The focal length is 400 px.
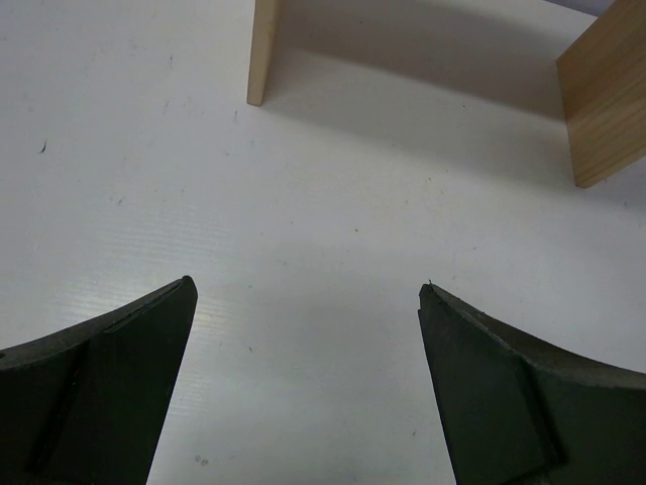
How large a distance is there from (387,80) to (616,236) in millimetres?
314

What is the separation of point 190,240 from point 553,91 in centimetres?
48.2

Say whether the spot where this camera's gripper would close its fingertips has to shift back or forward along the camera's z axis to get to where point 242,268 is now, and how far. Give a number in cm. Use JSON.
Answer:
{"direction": "forward", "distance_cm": 18.2}

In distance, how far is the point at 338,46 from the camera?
440 millimetres

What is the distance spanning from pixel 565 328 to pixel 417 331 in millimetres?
160

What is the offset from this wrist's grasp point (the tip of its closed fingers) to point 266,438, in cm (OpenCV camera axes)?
(-3.5, 12.6, 14.3)

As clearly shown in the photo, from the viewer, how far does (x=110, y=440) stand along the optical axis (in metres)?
0.09

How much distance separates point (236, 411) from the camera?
0.29m

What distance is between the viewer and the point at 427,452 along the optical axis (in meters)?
0.32

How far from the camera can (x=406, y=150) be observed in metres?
0.41

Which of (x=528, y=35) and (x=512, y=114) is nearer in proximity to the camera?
(x=512, y=114)

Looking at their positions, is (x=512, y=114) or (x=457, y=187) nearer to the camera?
(x=457, y=187)

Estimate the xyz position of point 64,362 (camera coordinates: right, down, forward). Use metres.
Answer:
(-0.050, 0.023, 0.076)

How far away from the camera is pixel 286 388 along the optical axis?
30.7 cm

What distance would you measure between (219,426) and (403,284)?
0.19 metres

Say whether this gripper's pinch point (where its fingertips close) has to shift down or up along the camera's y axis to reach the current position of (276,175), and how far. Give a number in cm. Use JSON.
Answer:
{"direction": "up", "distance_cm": 8.2}

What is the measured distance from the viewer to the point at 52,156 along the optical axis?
0.33 metres

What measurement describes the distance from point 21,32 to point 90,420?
421 millimetres

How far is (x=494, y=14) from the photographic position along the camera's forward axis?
1.720 ft

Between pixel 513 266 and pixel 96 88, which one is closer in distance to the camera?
pixel 96 88

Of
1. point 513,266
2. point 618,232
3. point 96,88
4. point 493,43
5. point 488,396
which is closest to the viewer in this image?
point 488,396

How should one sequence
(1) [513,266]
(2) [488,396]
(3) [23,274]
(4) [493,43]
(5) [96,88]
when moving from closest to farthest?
(2) [488,396] → (3) [23,274] → (5) [96,88] → (1) [513,266] → (4) [493,43]

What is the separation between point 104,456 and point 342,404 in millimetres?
246

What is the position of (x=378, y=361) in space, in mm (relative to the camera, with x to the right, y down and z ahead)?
(47, 97, 331)

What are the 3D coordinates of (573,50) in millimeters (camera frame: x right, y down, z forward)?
(317, -245, 491)

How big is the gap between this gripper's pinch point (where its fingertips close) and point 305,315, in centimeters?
18.5

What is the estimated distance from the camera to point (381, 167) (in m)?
0.40
